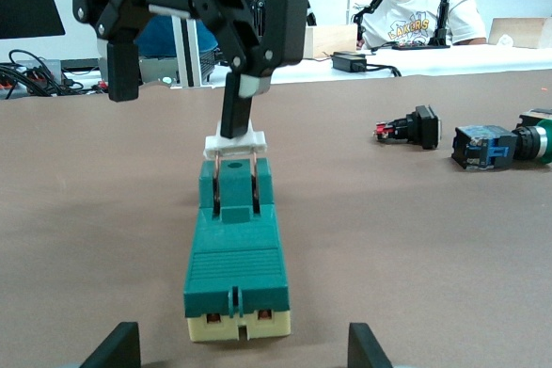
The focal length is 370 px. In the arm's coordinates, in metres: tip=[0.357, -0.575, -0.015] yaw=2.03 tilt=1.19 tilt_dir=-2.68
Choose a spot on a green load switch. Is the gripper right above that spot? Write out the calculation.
Green load switch: at (236, 267)
Going straight down, the gripper lands at: (243, 344)
Offset right in the picture ≈ -0.002 m
Offset up in the picture ≈ 0.012 m
Picture right, in the arm's axes = (cos(yaw), sin(yaw)) = (cos(2.03), sin(2.03)) = (-0.443, 0.896)
Picture up, in the arm's axes = (-sin(yaw), cos(yaw)) = (-0.896, -0.443)
Move = offset right × picture right + offset up × picture up = -0.002 × (-0.443, 0.896) + 0.012 × (-0.896, -0.443) = (-0.010, -0.007) m
New position = tip + move = (0.357, -0.575) + (-0.010, -0.007) = (0.347, -0.582) m
Distance to move = √((-0.010)² + (-0.007)²) = 0.012 m
Lined up (within 0.02 m)? 0.012 < 0.02, so yes
